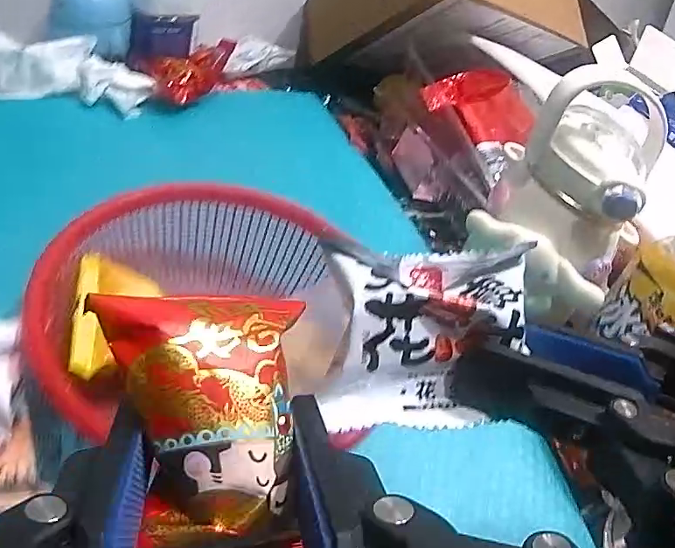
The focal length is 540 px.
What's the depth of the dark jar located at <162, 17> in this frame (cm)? 46.2
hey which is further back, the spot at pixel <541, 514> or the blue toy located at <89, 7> blue toy located at <89, 7>
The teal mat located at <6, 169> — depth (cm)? 34.1
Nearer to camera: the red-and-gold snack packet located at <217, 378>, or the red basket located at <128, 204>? red-and-gold snack packet
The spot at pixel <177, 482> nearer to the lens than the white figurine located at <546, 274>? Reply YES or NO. YES
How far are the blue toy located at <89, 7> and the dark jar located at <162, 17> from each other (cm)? 7.5
